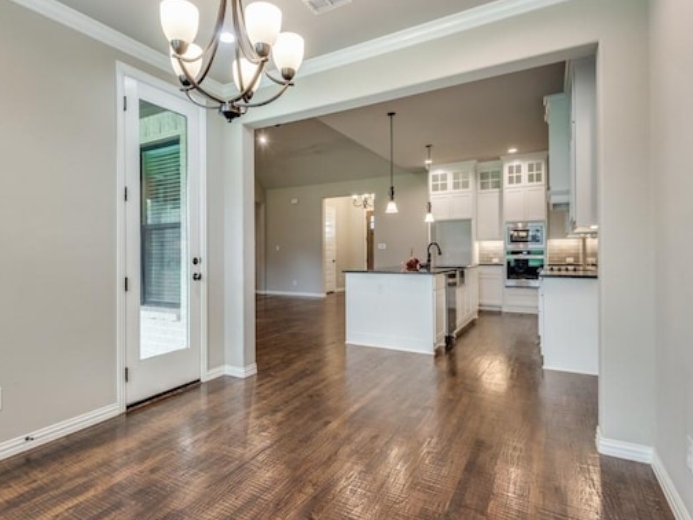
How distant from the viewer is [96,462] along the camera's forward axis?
7.26 ft

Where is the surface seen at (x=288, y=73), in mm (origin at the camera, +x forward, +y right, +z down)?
(1890, -279, -879)

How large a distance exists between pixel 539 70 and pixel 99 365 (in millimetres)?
4512

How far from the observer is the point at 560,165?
423cm

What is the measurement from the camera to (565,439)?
106 inches

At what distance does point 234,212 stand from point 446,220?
552cm

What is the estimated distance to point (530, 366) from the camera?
14.3 feet

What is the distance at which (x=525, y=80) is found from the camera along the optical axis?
4252 millimetres

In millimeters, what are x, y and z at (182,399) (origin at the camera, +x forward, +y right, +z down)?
(3192, -1318, 1111)

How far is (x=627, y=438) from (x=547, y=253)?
5.78 m

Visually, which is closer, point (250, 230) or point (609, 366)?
point (609, 366)

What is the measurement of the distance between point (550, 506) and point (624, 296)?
1.21 m

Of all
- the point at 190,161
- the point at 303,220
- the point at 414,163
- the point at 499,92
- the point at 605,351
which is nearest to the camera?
the point at 605,351

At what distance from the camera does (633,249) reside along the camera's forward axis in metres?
2.43

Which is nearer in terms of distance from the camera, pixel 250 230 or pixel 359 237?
pixel 250 230

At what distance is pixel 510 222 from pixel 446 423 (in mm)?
5682

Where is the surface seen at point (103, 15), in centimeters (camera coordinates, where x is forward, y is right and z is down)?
(256, -162, -163)

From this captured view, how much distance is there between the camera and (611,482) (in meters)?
2.22

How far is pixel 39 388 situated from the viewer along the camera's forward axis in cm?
239

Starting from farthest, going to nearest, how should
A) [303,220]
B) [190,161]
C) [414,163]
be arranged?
[303,220] → [414,163] → [190,161]

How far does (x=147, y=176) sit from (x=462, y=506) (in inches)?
119

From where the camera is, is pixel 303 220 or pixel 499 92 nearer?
pixel 499 92

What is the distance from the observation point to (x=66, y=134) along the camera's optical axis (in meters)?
2.50
